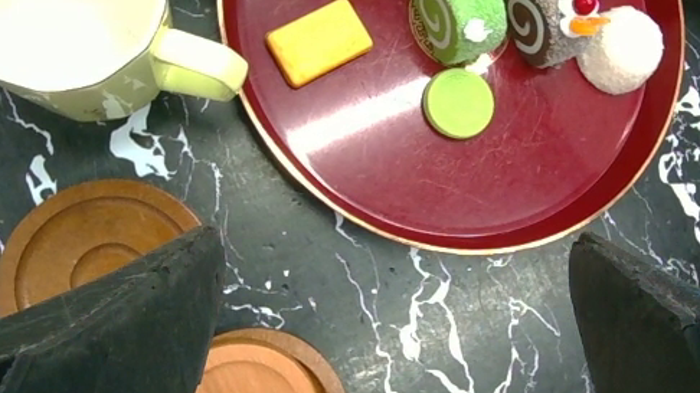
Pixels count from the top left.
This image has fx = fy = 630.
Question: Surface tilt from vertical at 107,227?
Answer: approx. 86 deg

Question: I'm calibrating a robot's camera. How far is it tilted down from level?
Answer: approx. 80 deg

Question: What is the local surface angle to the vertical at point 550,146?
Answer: approx. 90 deg

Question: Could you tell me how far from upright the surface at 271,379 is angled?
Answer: approx. 85 deg

